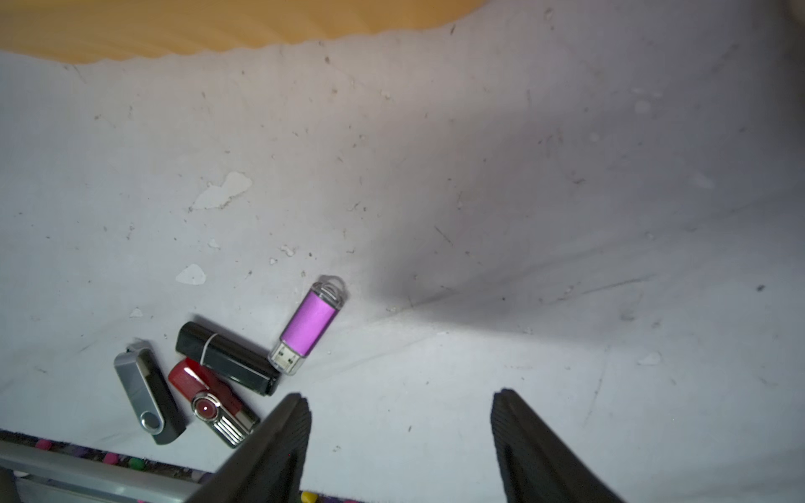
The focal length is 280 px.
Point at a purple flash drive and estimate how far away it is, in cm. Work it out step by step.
Pixel: (323, 302)
Endpoints: (278, 369), (334, 285)
Apparent span = sqrt((334 - 278)^2 + (369 - 285)^2) = 101 px
True span: about 5.4 cm
Depth = focal length * true span / apparent span = 280 * 5.4 / 101 = 15.0 cm
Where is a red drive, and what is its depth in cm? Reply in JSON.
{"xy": [216, 405], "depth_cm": 15.8}
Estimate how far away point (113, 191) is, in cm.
15.0
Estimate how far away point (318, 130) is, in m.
0.13
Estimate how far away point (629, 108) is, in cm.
10.9
